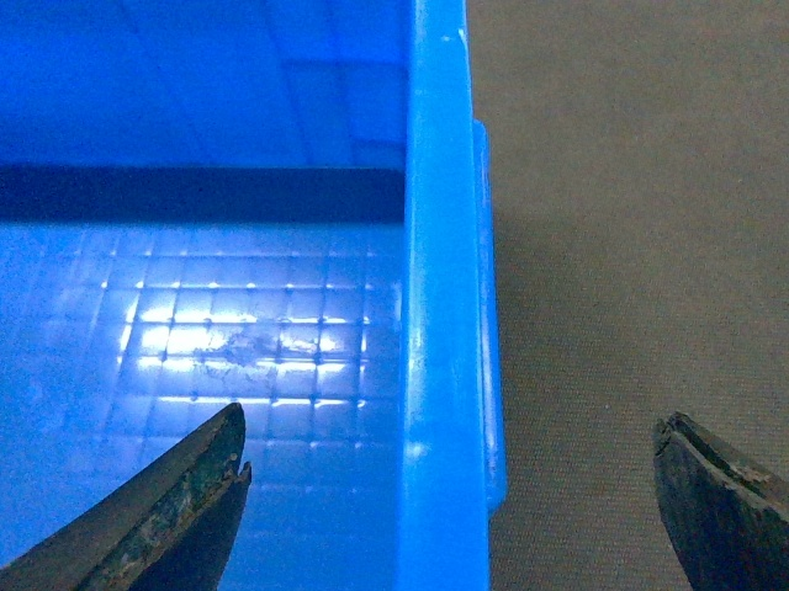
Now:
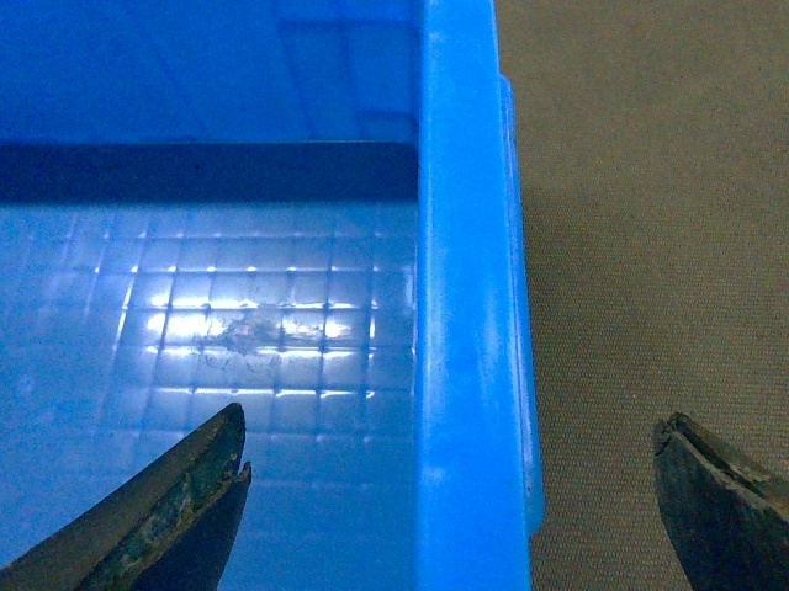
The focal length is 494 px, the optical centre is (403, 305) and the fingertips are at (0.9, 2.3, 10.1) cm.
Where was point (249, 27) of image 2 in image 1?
[253, 59]
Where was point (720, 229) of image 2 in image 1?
[686, 252]
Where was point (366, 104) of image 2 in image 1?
[360, 134]
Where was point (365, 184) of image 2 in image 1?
[358, 207]
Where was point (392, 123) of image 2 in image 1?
[384, 152]
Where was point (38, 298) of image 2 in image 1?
[48, 311]
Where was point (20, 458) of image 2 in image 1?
[28, 461]
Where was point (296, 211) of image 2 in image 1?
[294, 232]
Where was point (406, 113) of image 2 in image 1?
[396, 143]
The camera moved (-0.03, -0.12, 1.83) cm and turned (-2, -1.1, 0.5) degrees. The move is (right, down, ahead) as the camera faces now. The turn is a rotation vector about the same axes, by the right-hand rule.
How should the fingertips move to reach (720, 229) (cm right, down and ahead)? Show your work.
Match in image 1: (686, 252)
Lens distortion: small
Corrected for the turn = (686, 252) rotated by (2, 1.1, -0.5) degrees = (699, 231)
Parallax in x = 699 - 720 = -21 px
Pixels from centre = 699 - 403 = 296 px
Depth = (focal length * move right - pixels from centre * move ahead) / parallax = (494 * (-0.03) - 296 * 1.83) / (-21) = (-14.82 - 541.68) / (-21) = -556.5 / (-21) = 26.5 cm
Right of the camera ~ 17.2 cm
Down from the camera ~ -4.1 cm
From the fingertips = (right, down, depth) - fingertips = (17.2, -4.1, 26.5) - (0.9, 2.3, 10.1) = (16.3, -6.4, 16.4) cm
Between the fingers? no
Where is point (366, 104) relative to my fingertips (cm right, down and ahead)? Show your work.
Match in image 1: (360, 134)
Lens distortion: small
Corrected for the turn = (360, 134) rotated by (2, 1.1, -0.5) degrees = (367, 115)
Parallax in y = 115 - 104 = 11 px
Pixels from centre = 115 - 305 = -190 px
Depth = (focal length * move down - pixels from centre * move ahead) / parallax = (494 * (-0.12) - (-190) * 1.83) / 11 = (-59.28 - (-347.7)) / 11 = 288.42 / 11 = 26.2 cm
Right of the camera = (x - centre x) * depth / focal length = (366 - 403) * 26.2 / 494 = -2.0 cm
Down from the camera = (y - centre y) * depth / focal length = (104 - 305) * 26.2 / 494 = -10.7 cm
From the fingertips = (right, down, depth) - fingertips = (-2.0, -10.7, 26.2) - (0.9, 2.3, 10.1) = (-2.9, -13.0, 16.1) cm
Between the fingers? no
